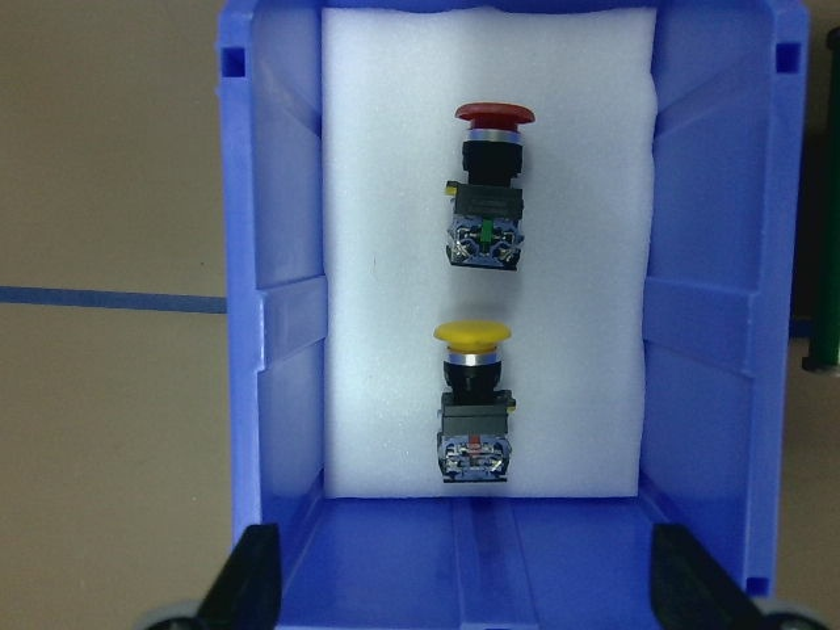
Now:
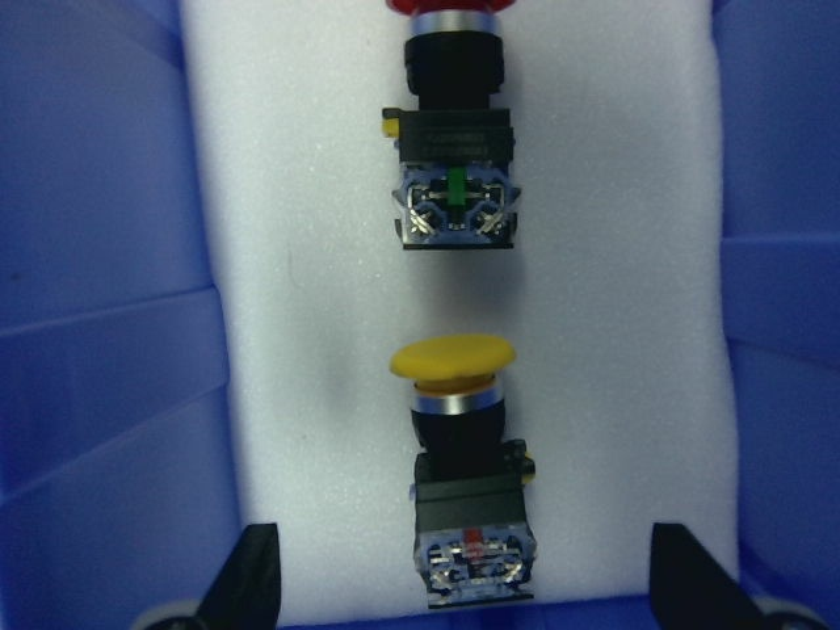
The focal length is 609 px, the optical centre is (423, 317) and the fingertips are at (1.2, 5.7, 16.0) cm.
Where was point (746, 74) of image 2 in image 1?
[667, 179]
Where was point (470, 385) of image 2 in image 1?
[482, 349]
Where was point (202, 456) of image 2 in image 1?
[311, 380]
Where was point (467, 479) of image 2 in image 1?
[475, 405]
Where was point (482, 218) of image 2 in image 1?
[499, 251]
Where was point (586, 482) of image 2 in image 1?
[546, 421]
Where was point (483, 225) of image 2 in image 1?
[500, 255]
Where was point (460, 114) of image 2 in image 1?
[492, 189]
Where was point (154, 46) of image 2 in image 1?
[306, 121]
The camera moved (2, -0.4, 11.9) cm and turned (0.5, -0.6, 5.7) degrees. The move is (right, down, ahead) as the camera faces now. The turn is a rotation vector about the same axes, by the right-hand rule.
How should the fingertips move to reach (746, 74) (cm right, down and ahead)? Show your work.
Match in image 1: (667, 179)
Lens distortion: small
With the camera's turn undone = (667, 179) rotated by (-0.5, 0.6, -5.7) degrees = (659, 160)
Disparity in x = 659 − 746 = -87 px
Pixels from centre = 659 − 423 = 236 px
Depth = (focal length × move right − pixels from centre × move ahead) ÷ disparity = (609 × 2 − 236 × 11.9) ÷ (-87) = (1218 − 2808.4) ÷ (-87) = -1590.4 ÷ (-87) = 18.3 cm
Right of the camera = (x − centre x) × depth ÷ focal length = (746 − 423) × 18.3 ÷ 609 = 9.7 cm
Down from the camera = (y − centre y) × depth ÷ focal length = (74 − 317) × 18.3 ÷ 609 = -7.3 cm
Offset = (right, down, depth) − fingertips = (9.7, -7.3, 18.3) − (1.2, 5.7, 16.0) = (8.5, -13.0, 2.3) cm
Would closing now pinch that exact spot? no
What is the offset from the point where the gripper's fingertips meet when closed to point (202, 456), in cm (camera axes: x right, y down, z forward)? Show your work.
Match in image 1: (311, 380)
Lens distortion: small
With the camera's turn undone = (311, 380) rotated by (-0.5, 0.6, -5.7) degrees = (325, 396)
Disparity in x = 325 − 202 = 123 px
Pixels from centre = 325 − 423 = -98 px
Depth = (focal length × move right − pixels from centre × move ahead) ÷ disparity = (609 × 2 − (-98) × 11.9) ÷ 123 = (1218 − (-1166.2)) ÷ 123 = 2384.2 ÷ 123 = 19.4 cm
Right of the camera = (x − centre x) × depth ÷ focal length = (202 − 423) × 19.4 ÷ 609 = -7.0 cm
Down from the camera = (y − centre y) × depth ÷ focal length = (456 − 317) × 19.4 ÷ 609 = 4.4 cm
Offset = (right, down, depth) − fingertips = (-7.0, 4.4, 19.4) − (1.2, 5.7, 16.0) = (-8.2, -1.3, 3.4) cm
Would closing now pinch that exact spot? no
